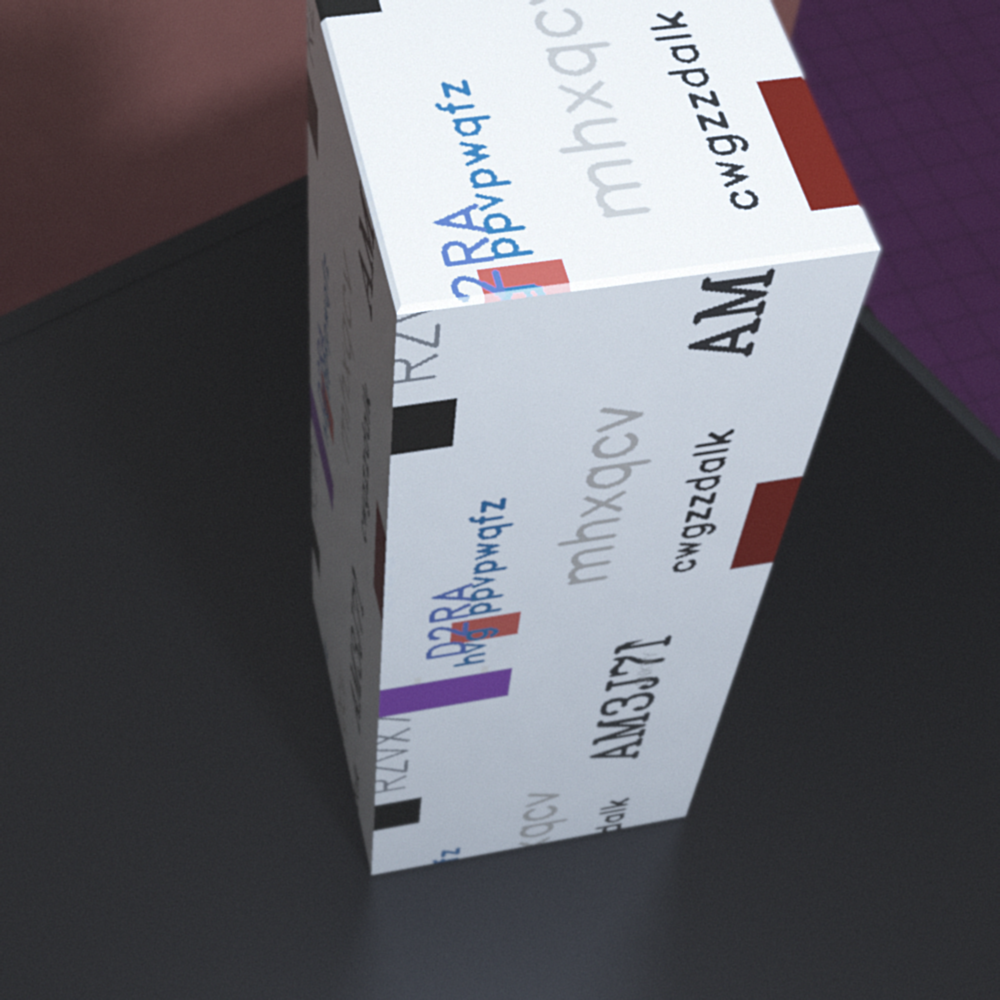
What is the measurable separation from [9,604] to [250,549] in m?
0.057

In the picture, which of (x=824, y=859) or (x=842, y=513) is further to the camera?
(x=842, y=513)

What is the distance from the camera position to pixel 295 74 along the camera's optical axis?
34.22 inches

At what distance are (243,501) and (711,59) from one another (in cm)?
21.2

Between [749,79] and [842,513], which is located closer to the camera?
[749,79]

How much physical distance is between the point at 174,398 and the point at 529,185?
0.749 feet

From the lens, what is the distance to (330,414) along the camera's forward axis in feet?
1.222

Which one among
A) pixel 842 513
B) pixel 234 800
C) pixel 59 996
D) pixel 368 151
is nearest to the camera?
pixel 368 151

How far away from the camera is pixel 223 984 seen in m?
0.413

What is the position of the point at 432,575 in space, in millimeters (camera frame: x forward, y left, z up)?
(332, 11, -13)

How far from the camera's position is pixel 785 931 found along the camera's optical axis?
429 millimetres

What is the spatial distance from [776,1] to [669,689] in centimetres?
62.4

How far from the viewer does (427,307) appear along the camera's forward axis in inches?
10.78

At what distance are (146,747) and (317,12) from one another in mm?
196

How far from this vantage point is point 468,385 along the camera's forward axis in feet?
0.953

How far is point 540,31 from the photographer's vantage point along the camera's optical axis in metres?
0.306

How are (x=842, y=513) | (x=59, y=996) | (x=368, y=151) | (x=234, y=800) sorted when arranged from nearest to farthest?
(x=368, y=151) → (x=59, y=996) → (x=234, y=800) → (x=842, y=513)

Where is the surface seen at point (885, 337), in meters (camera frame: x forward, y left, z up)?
(0.588, -0.114, 0.048)

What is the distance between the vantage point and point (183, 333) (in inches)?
20.07

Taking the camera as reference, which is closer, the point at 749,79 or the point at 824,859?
the point at 749,79

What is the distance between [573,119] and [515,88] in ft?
0.034

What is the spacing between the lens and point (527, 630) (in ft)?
1.165

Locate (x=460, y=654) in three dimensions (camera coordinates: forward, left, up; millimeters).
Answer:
(357, 7, -28)
